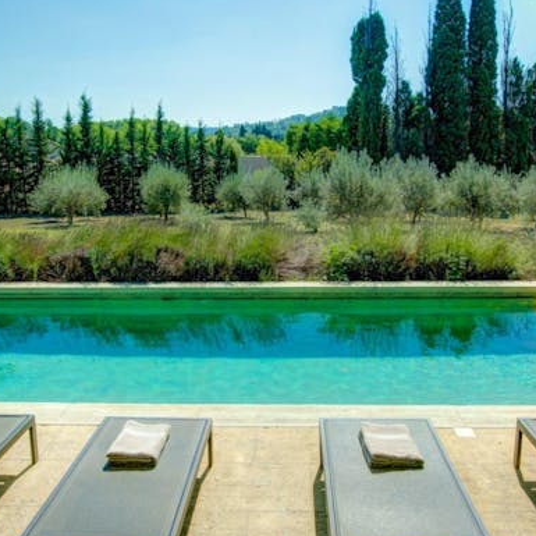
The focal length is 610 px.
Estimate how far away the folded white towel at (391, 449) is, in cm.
330.9
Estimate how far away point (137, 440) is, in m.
3.361
